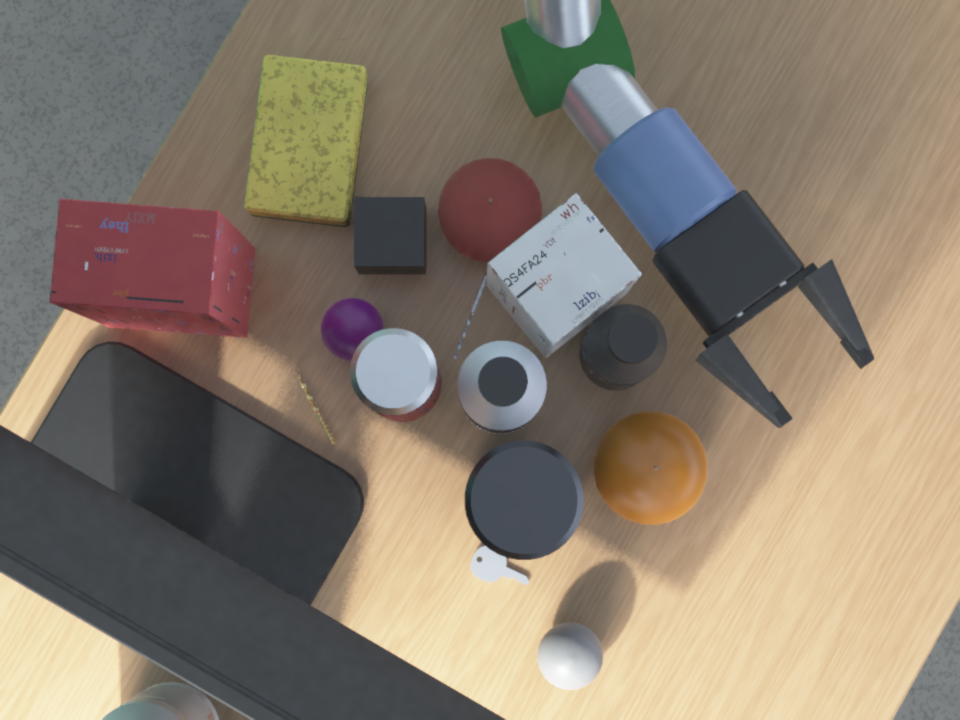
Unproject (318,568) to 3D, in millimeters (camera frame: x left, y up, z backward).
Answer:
(109, -141, -1139)

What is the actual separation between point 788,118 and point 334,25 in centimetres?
32.2

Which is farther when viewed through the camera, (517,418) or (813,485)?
(813,485)

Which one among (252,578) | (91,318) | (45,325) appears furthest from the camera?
(45,325)

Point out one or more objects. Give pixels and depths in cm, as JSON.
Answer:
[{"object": "key", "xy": [493, 567], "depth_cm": 114.6}]

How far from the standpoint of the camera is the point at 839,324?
1.063 m

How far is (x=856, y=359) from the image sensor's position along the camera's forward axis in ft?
3.499

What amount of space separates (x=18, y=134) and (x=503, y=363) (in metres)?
1.031

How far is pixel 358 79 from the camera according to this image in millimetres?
1144

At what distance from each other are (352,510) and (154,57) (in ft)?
2.940

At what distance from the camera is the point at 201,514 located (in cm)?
114.2

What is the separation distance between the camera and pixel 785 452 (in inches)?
45.47

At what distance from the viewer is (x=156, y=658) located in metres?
0.678

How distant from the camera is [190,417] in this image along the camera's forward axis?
3.761 feet

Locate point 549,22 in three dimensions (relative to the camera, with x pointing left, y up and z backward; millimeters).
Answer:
(-44, 212, -1061)

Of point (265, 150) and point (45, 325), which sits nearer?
point (265, 150)

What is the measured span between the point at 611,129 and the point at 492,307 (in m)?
0.160

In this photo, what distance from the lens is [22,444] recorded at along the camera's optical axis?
1030 millimetres
